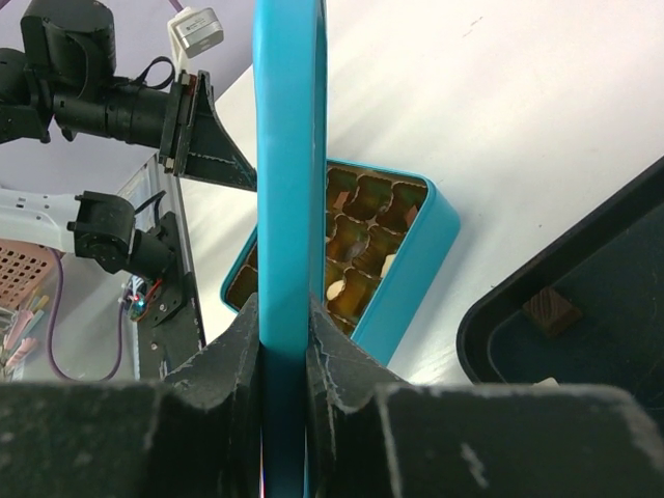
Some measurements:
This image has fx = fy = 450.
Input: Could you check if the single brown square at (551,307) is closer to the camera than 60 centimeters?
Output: yep
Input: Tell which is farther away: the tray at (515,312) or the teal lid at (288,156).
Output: the tray
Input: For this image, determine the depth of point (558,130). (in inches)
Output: about 15.3 inches
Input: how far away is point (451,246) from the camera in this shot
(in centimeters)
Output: about 39.7 centimeters
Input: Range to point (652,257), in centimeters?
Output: about 31.0 centimeters
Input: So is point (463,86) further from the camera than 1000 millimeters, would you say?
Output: nope
